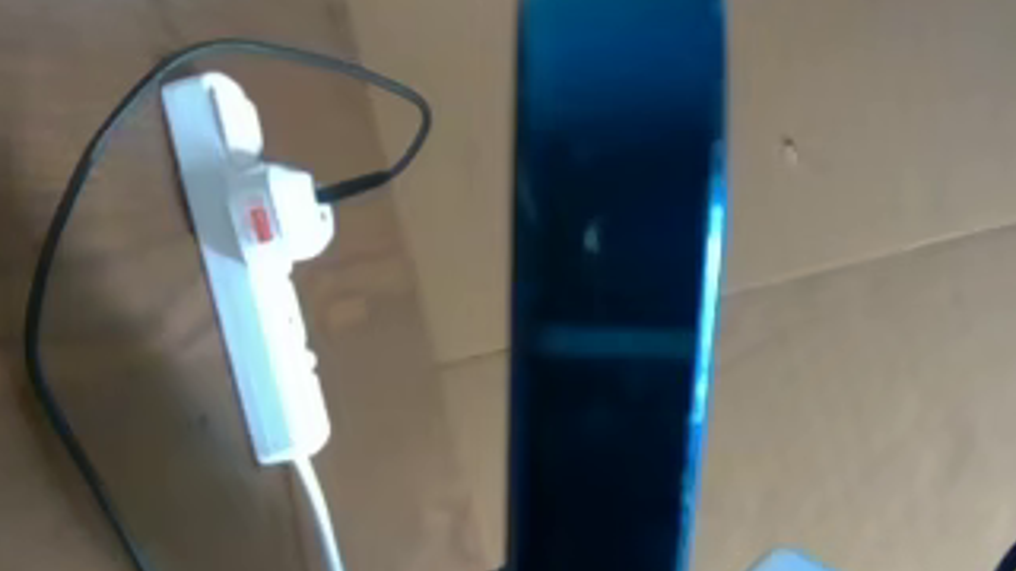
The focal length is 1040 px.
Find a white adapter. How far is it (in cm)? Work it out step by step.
Pixel: (261, 217)
Edge pixels: (225, 78), (322, 446)
Span in the image = √((322 − 225)² + (446 − 78)²) = 381 px
Physical span ≈ 20.5 cm
Depth = focal length × physical span / span in the image = 1040 × 20.5 / 381 = 56.0 cm
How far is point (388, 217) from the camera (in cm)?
94.6
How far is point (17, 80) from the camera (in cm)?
40.9
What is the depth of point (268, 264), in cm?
54.4
